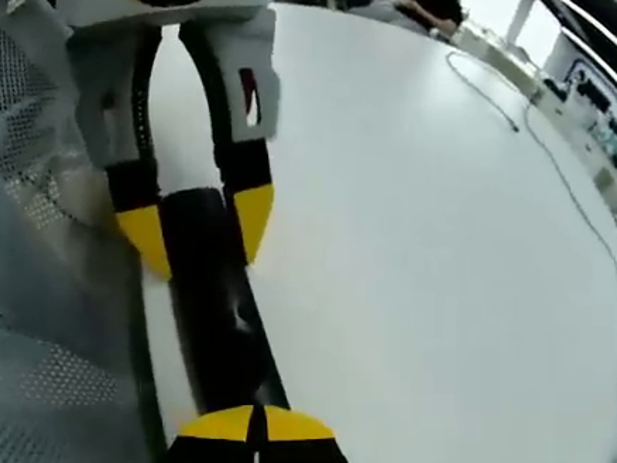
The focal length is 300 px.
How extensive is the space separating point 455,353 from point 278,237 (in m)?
0.143

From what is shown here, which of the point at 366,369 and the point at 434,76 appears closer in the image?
the point at 366,369

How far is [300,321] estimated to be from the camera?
160 mm

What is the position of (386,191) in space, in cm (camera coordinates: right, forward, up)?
(6.4, 23.8, 3.3)

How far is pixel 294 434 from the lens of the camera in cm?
7.6

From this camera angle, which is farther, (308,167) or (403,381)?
(308,167)

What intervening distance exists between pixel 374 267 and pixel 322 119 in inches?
6.23

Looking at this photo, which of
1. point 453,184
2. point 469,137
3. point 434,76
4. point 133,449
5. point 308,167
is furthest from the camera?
point 434,76

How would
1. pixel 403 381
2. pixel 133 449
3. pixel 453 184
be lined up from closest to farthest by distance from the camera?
1. pixel 133 449
2. pixel 403 381
3. pixel 453 184

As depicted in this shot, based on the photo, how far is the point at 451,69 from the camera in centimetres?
56.3

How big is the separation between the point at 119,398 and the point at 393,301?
0.172 m

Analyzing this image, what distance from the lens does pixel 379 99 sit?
33.7 cm

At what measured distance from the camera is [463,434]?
0.469 ft

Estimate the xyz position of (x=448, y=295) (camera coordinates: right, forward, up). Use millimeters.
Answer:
(103, 198, -43)

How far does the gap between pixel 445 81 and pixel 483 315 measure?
474 mm

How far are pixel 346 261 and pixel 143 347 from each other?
136 millimetres

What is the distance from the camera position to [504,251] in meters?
0.246

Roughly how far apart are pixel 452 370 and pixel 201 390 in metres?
0.156

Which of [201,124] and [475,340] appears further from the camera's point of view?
[201,124]

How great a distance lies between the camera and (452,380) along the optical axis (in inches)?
6.39

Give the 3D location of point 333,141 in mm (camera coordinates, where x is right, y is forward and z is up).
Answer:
(24, 259, 80)

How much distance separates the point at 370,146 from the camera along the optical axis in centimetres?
27.0

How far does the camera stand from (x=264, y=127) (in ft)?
0.440
